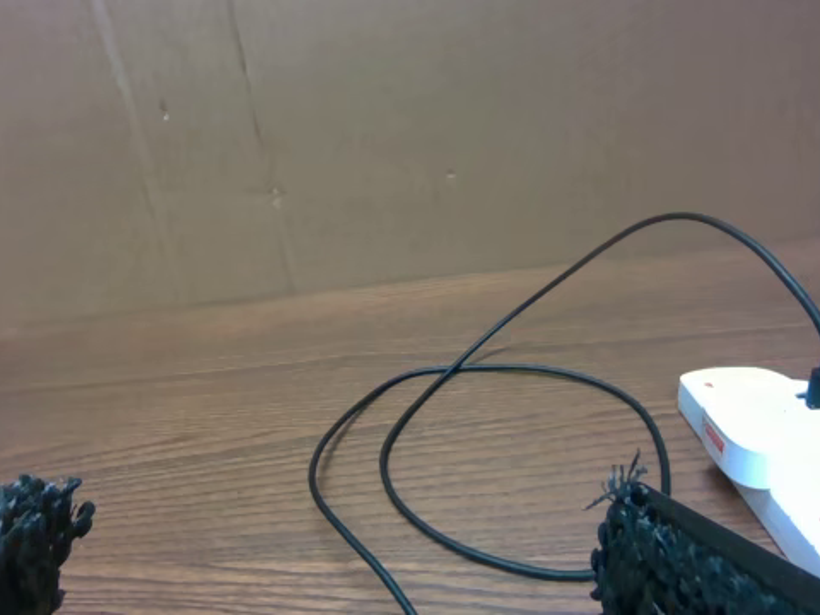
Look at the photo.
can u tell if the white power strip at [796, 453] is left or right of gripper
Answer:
right
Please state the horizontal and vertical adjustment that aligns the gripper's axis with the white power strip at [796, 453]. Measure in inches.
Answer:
8.4 to the right; 3.9 down
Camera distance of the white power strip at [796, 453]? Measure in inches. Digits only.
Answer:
10.2
